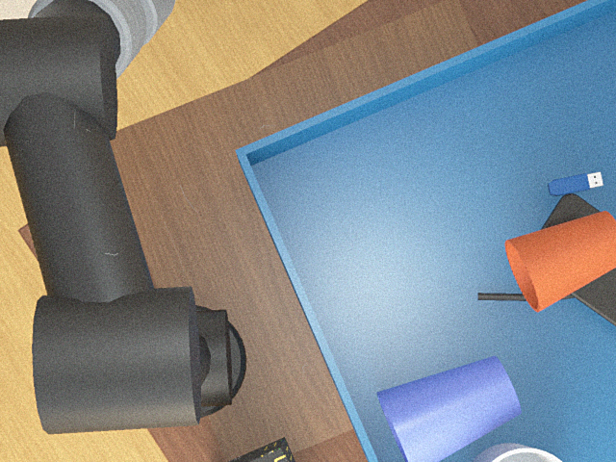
What's the z-distance of the USB stick seen at (575, 184) from the camera?
Answer: Around 123cm.
Which has the lower depth value, the surface at (565, 94) or the surface at (132, 71)?
Answer: It's the surface at (565, 94).
When you look at this picture and think about how far things are from the camera, which would you say is nearer, the cup seen at (562, 258) or the surface at (6, 347)?
Answer: Should be the cup seen at (562, 258).
